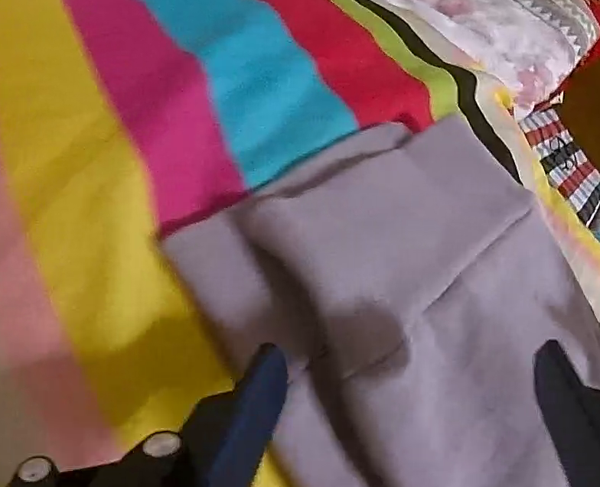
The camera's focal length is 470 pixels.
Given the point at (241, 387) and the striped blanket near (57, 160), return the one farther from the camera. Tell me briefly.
The striped blanket near (57, 160).

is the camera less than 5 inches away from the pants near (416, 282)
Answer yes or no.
No.

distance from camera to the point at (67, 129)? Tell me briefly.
Roughly 6.1 inches from the viewpoint.

